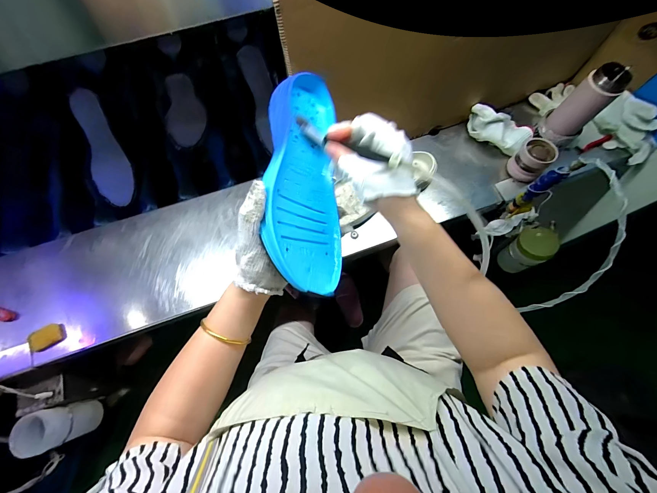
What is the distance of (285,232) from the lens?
316 millimetres

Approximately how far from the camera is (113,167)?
67.8 centimetres

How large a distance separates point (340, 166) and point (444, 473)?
27.3 centimetres

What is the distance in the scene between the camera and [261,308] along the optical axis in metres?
0.361

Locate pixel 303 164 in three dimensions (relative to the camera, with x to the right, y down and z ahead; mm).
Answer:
(-30, -99, 354)

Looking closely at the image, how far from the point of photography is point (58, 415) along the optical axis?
57.3cm

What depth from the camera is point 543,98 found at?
0.707 m

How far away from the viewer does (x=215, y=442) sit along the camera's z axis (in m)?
0.249

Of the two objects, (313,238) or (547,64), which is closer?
(313,238)

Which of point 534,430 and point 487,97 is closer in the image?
point 534,430

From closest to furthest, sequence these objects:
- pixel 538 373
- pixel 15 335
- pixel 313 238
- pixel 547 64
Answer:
pixel 538 373
pixel 313 238
pixel 15 335
pixel 547 64

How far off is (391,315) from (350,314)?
0.703 metres

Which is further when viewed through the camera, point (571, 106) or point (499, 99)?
point (499, 99)

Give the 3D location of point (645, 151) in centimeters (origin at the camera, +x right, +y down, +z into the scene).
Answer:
(70.7, -21.1, 65.3)

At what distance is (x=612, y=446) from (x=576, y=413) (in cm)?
2.7

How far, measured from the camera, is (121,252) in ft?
1.961

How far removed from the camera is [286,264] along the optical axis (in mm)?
302

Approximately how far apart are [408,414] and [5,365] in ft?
2.379

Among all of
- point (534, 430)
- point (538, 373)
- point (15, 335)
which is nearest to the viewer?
point (534, 430)

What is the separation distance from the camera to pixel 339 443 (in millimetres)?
197

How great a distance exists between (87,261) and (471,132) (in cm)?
87.0

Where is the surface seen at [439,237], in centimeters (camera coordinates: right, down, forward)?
(11.1, -0.9, 29.1)

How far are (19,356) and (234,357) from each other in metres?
0.502
